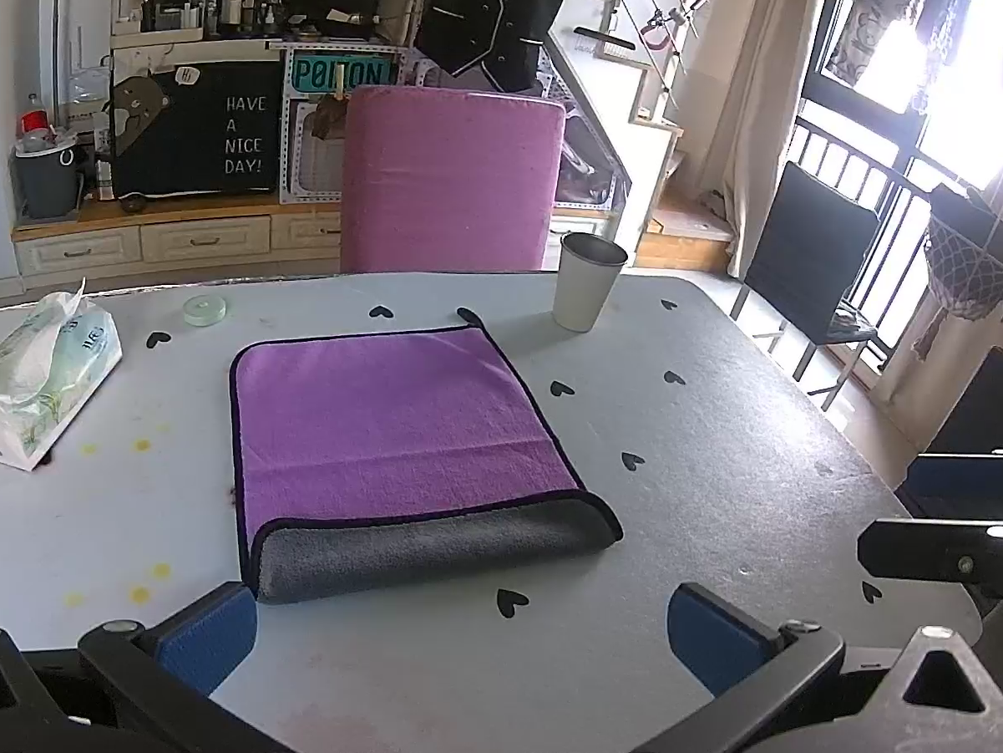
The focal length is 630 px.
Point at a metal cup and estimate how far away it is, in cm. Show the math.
Position in the image: (585, 281)
Edges: (558, 270), (608, 295)
Apparent size = sqrt((608 - 558)**2 + (295 - 270)**2) = 56 px
Actual size ~ 6.7 cm
Distance from the camera = focal length * actual size / apparent size = 630 * 6.7 / 56 = 75.4 cm
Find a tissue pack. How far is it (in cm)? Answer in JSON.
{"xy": [38, 381], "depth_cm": 45.2}
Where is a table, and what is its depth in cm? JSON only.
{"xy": [715, 435], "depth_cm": 65.1}
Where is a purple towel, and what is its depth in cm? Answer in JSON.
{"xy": [389, 427], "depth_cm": 56.9}
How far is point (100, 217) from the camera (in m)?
1.865
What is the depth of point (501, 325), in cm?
73.8
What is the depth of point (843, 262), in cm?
155.9
